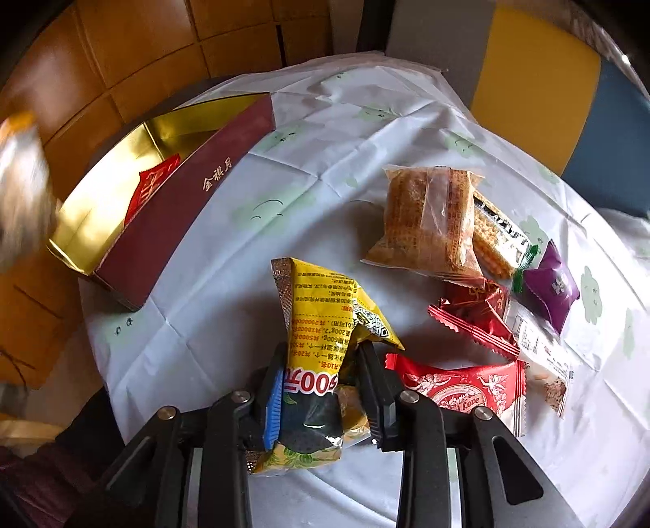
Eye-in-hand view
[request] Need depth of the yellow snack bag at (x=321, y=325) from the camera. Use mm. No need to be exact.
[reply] 97 mm
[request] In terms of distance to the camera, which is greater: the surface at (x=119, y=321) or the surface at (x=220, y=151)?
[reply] The surface at (x=220, y=151)
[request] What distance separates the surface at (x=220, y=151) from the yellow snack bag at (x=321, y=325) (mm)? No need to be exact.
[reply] 190 mm
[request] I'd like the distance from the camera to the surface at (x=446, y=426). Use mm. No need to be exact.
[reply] 64 mm
